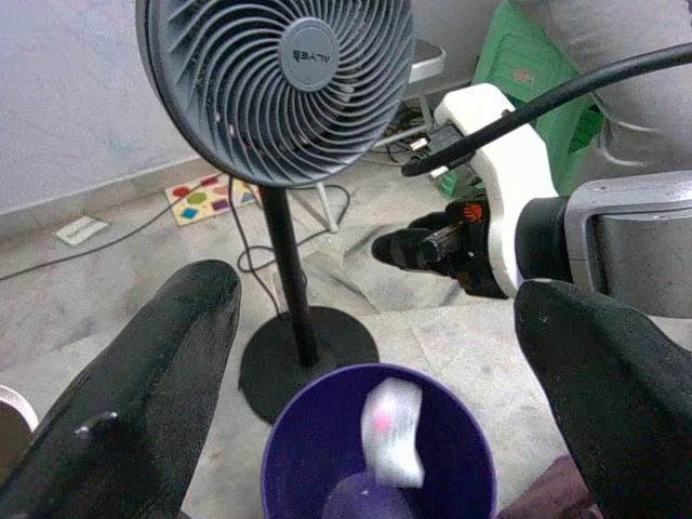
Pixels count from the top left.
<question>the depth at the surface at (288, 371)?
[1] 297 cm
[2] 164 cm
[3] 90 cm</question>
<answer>[3]</answer>
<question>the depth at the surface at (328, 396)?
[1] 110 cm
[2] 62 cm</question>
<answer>[2]</answer>
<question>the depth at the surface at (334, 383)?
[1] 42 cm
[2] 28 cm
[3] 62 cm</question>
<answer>[3]</answer>
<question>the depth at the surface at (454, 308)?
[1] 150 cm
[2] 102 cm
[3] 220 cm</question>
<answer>[2]</answer>
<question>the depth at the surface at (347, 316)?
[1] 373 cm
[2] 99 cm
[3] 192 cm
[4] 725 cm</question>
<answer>[2]</answer>
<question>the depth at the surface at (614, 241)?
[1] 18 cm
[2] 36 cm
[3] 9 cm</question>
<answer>[1]</answer>
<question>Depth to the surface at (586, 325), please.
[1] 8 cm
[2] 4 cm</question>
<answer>[1]</answer>
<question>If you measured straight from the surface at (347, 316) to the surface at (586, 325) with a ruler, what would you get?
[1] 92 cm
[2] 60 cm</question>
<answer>[1]</answer>
